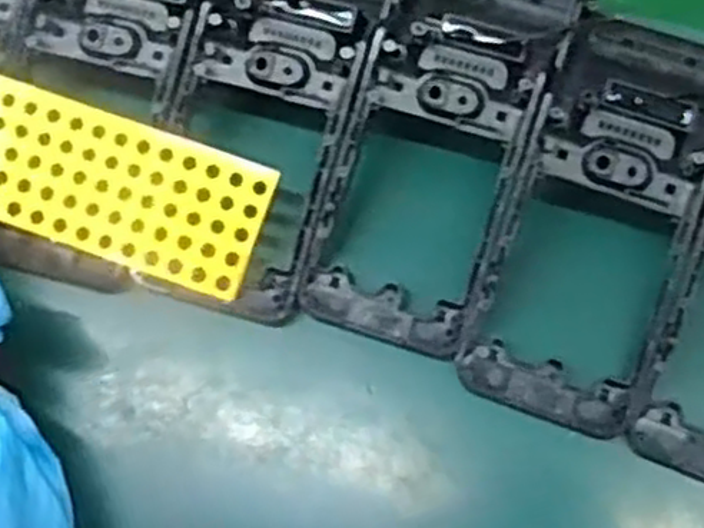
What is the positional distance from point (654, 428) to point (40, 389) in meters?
0.245

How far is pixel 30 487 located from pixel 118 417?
0.048m

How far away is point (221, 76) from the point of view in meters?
0.411

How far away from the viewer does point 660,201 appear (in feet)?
1.204

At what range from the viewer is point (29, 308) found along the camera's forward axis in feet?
1.388

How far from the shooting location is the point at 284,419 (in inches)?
15.76

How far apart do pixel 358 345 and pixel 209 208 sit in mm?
83

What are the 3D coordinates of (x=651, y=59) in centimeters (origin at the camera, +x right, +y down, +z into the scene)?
(13.6, -9.3, 41.4)

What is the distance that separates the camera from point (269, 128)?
1.432ft

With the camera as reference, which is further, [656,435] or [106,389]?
[106,389]

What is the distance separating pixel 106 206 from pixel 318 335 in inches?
4.01

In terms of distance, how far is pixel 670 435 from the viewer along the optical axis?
36.5cm

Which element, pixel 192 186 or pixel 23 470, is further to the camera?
pixel 192 186

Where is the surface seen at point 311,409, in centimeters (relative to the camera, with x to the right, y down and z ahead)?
(-1.4, 5.8, 39.9)

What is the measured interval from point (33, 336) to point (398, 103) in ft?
0.579

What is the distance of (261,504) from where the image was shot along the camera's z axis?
395 millimetres

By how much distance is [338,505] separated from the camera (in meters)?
0.391

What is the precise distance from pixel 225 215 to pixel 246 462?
3.91 inches

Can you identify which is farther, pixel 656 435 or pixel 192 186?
pixel 192 186

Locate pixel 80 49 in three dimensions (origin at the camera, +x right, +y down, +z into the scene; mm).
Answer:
(-113, -92, 425)

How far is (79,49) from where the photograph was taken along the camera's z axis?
425mm
